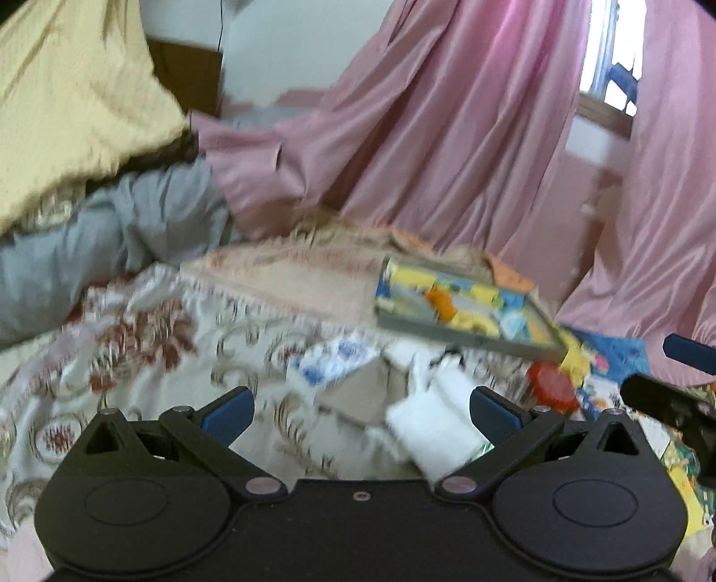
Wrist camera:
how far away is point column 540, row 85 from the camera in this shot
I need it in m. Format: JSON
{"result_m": 0.59}

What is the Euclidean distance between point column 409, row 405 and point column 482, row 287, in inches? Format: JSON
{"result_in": 20}

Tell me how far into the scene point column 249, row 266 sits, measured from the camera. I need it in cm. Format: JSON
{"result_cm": 60}

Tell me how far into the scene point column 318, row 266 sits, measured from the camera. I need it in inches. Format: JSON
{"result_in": 26}

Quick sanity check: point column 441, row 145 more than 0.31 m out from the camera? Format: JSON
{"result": true}

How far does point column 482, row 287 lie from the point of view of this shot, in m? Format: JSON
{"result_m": 0.75}

